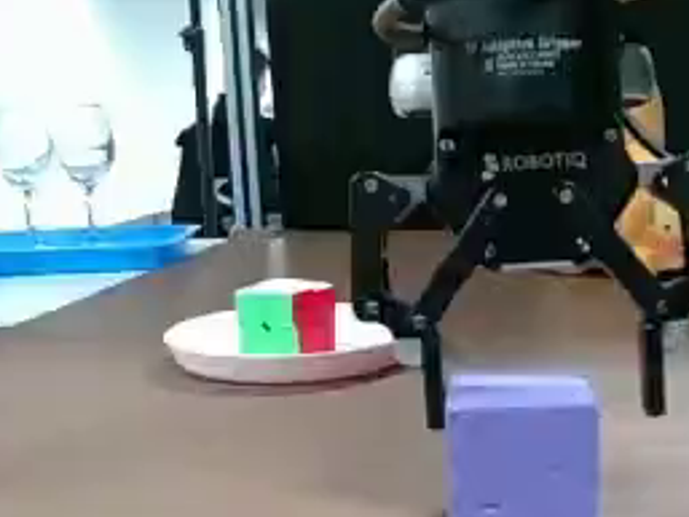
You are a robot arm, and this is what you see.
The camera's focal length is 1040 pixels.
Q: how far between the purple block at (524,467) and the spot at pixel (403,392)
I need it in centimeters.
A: 26.2
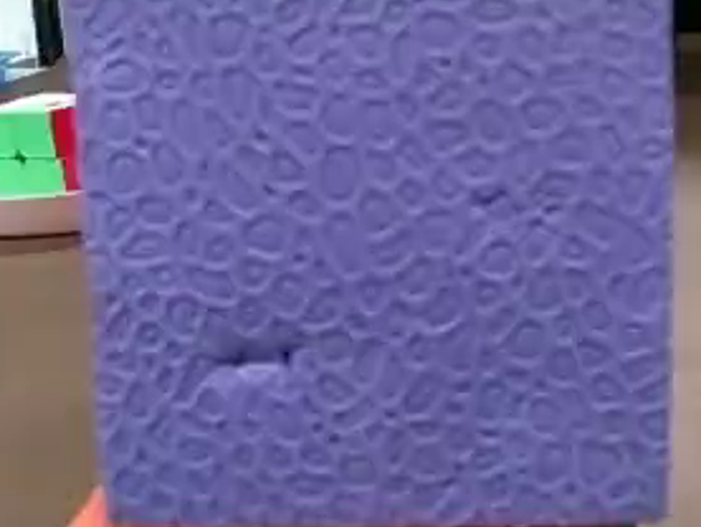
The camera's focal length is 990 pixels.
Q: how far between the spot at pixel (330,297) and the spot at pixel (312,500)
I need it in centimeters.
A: 2.1
